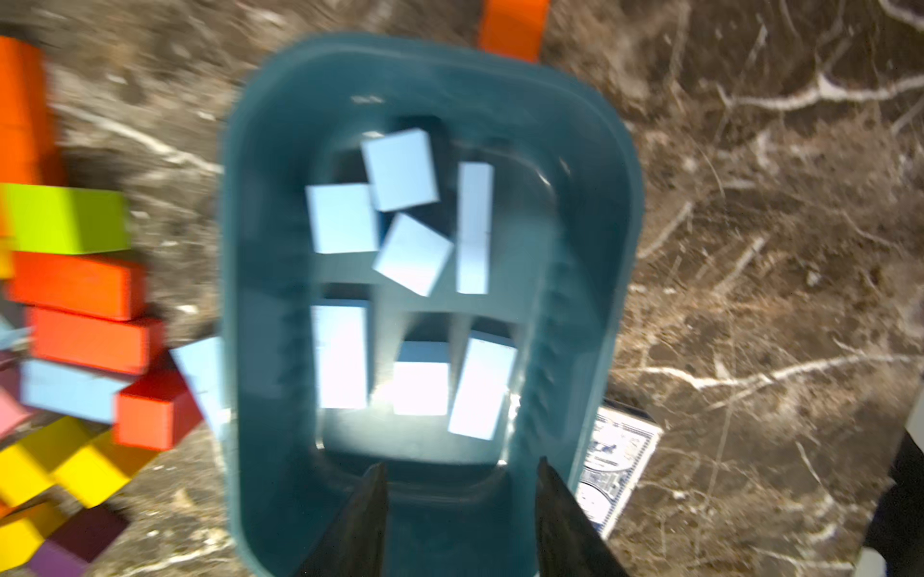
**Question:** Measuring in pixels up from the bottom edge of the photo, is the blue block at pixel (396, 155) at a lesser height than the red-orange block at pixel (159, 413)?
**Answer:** No

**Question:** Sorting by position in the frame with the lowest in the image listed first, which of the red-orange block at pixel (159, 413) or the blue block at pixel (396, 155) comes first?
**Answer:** The red-orange block

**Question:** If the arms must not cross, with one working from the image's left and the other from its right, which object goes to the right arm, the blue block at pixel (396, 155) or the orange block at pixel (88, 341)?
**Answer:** The blue block

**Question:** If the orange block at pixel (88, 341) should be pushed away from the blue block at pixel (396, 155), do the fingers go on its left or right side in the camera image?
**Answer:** Right

